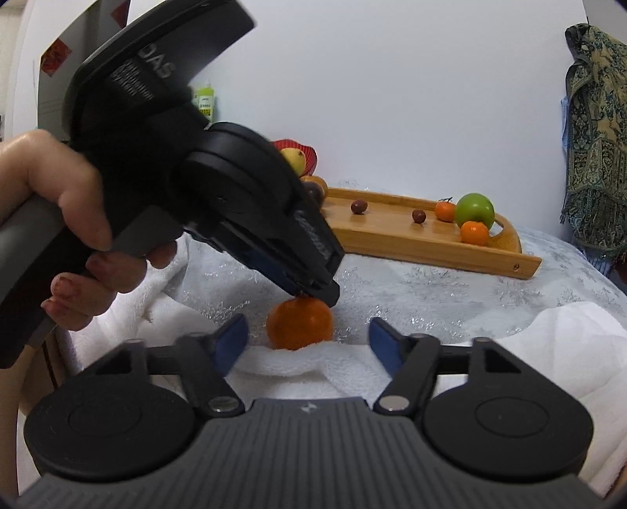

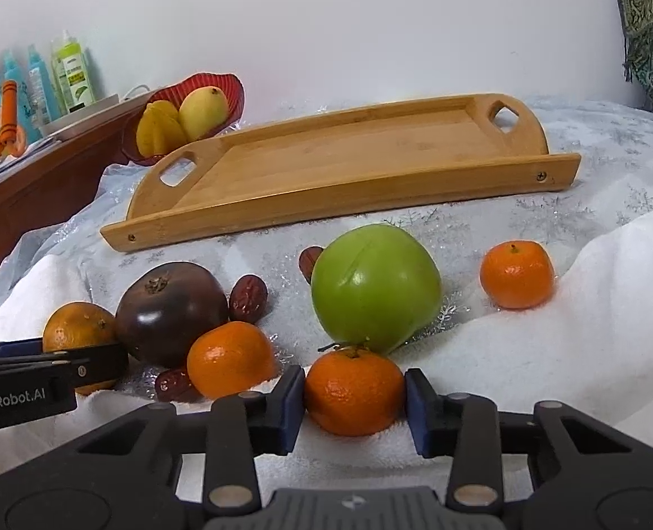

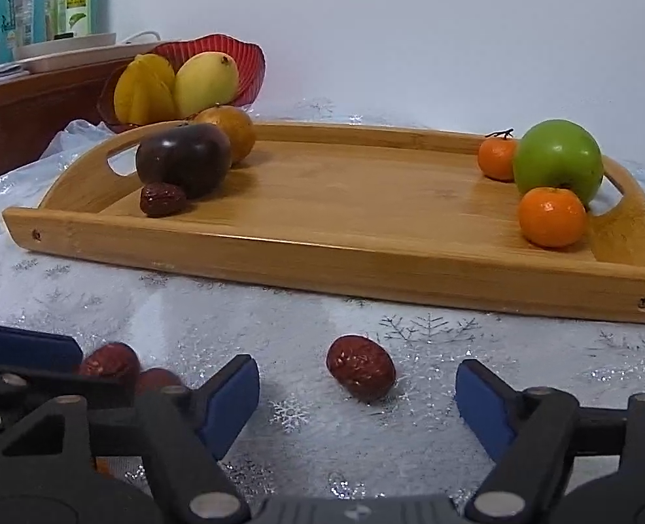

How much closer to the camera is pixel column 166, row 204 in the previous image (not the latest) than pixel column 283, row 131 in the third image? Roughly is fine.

0.07 metres

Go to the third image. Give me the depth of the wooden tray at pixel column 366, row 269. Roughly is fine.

~0.20 metres

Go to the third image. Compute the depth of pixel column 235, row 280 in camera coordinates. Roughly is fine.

~0.23 metres

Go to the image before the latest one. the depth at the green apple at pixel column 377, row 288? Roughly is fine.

~0.16 metres

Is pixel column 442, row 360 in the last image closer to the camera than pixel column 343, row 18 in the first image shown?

yes

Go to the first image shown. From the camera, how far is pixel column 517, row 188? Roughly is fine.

~0.63 metres

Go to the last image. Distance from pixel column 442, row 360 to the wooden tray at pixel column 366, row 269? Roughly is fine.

~0.05 metres

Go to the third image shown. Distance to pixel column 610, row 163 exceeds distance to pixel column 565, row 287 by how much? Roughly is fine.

~0.10 metres

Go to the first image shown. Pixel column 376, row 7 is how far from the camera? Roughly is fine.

~0.61 metres

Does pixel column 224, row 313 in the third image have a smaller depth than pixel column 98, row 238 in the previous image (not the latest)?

yes

